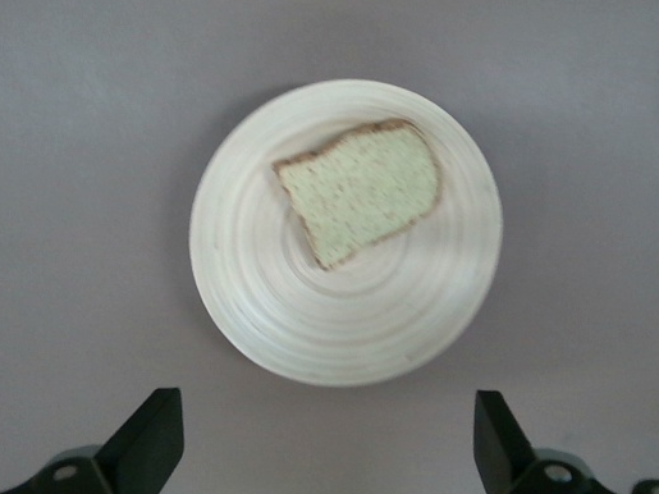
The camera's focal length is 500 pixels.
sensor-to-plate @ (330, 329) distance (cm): 51.8
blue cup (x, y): Not visible
